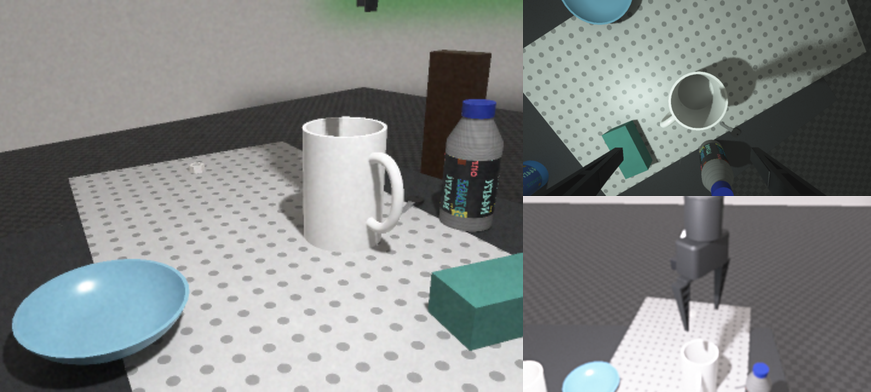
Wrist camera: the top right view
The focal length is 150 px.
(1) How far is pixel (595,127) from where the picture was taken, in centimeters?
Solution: 31.3cm
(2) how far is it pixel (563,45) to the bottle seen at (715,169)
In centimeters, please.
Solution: 35.7cm
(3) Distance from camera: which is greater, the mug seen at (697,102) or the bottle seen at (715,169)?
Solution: the mug
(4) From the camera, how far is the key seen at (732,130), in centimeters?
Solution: 32.3cm
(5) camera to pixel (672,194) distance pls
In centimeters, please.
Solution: 34.6cm
